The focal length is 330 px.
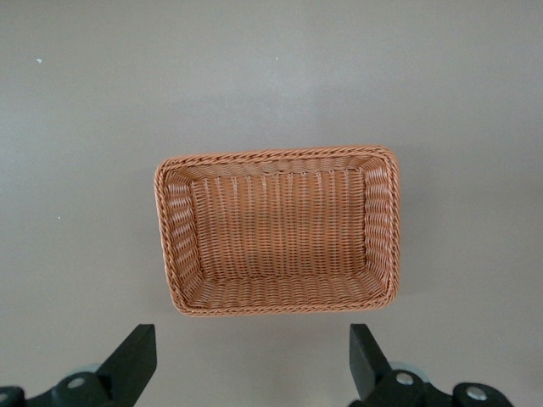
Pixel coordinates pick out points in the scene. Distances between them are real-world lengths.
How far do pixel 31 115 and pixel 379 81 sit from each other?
538 mm

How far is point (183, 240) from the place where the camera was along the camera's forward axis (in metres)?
0.505

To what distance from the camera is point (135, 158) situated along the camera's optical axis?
51.7cm

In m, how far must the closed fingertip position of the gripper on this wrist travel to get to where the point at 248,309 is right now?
0.337

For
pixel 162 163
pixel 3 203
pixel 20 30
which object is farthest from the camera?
pixel 3 203

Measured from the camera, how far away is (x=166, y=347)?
1.876ft

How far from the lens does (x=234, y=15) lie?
1.562 ft

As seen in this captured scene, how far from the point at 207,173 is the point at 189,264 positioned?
0.481 ft

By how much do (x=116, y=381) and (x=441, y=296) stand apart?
0.549 meters

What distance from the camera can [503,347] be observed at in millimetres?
553

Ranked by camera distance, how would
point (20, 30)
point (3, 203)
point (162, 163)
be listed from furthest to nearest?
point (3, 203), point (20, 30), point (162, 163)

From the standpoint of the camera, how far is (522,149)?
497mm

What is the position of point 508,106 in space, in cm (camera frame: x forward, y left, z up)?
(48.7, -35.0, 15.1)

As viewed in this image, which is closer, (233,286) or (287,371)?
(233,286)

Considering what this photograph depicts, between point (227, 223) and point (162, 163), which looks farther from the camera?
point (227, 223)

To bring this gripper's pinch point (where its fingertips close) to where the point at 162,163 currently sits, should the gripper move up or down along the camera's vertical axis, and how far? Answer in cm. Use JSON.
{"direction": "up", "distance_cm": 12.4}

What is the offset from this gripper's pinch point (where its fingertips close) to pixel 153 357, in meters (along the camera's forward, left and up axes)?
(-0.015, 0.045, -0.006)

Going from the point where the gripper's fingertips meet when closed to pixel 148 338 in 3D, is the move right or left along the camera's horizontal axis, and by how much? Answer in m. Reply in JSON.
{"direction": "left", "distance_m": 0.044}

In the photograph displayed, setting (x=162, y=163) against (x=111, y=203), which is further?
(x=111, y=203)

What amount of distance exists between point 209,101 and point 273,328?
0.386 metres

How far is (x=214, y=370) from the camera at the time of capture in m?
0.577

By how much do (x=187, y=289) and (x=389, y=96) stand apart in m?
0.427

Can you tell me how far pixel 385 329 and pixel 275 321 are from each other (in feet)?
0.615

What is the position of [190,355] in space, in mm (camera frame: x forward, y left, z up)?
(573, 147, -261)

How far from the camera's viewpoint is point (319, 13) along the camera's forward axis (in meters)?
0.472

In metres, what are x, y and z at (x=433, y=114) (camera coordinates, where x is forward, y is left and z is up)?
(0.492, -0.240, 0.139)

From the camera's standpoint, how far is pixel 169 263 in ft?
1.574
